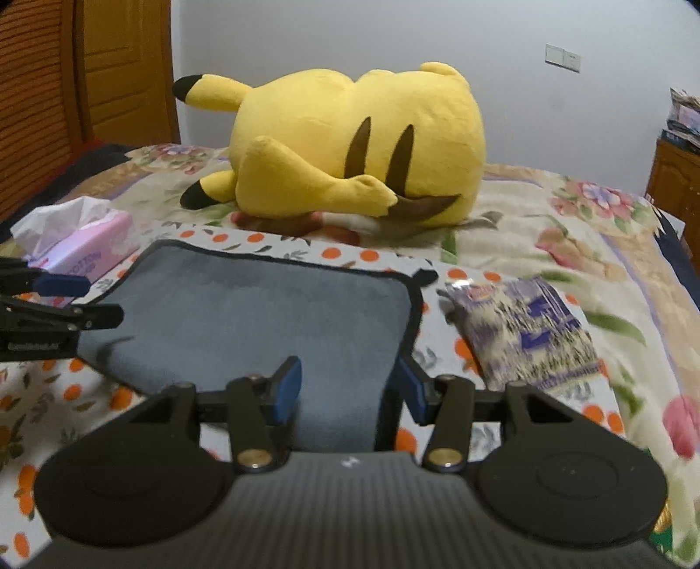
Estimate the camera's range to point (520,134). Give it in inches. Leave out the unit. 47.0
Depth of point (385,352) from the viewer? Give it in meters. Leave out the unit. 0.227
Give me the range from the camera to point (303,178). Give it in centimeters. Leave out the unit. 35.8
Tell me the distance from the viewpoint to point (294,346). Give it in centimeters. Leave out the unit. 23.0
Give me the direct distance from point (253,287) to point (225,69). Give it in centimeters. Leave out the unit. 166.3
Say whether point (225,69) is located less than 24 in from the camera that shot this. no
